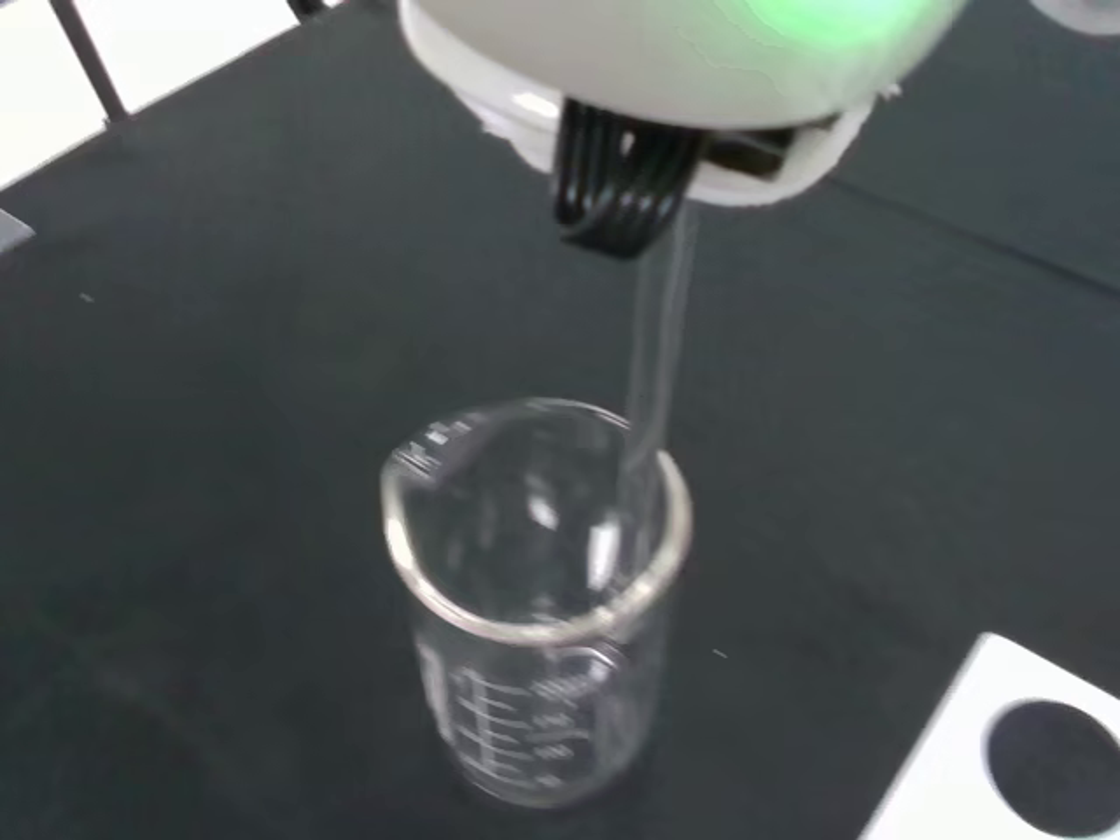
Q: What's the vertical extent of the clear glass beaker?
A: 9.7 cm
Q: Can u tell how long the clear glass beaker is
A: 10.8 cm
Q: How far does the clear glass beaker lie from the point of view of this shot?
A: 22.5 cm
